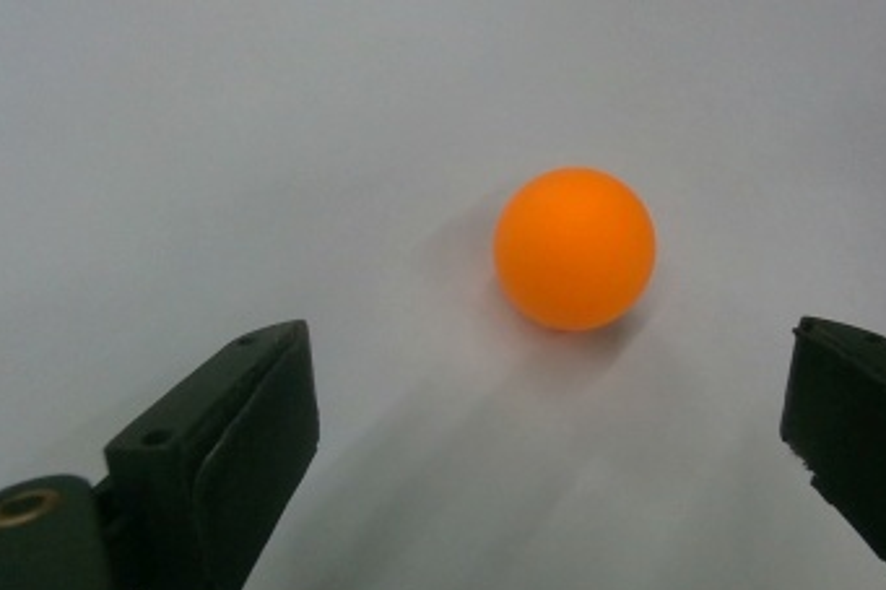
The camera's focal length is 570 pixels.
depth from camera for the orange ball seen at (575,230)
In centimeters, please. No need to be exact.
12

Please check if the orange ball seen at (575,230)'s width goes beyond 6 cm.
no

